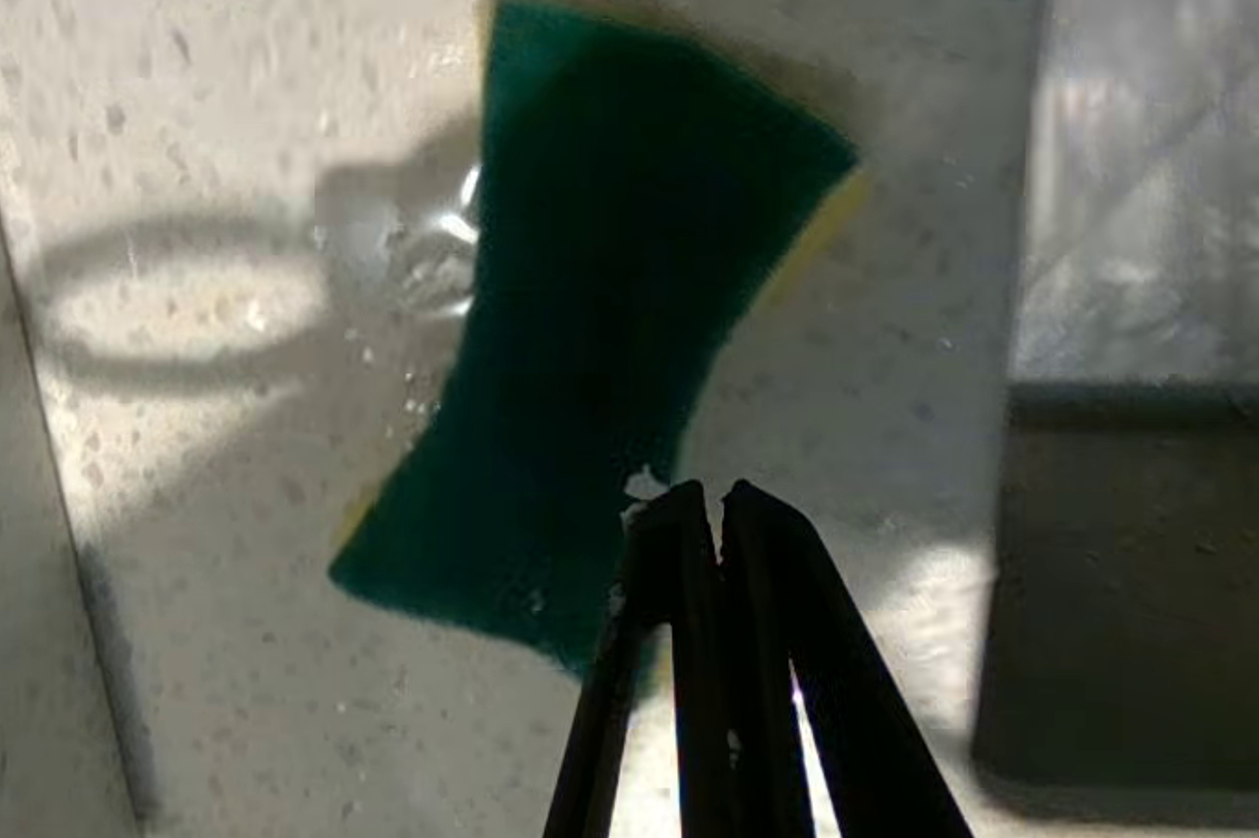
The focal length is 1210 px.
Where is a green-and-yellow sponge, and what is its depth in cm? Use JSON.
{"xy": [611, 345], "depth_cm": 16.9}
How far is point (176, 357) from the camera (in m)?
0.203
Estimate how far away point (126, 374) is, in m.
0.205
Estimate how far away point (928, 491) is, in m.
0.203
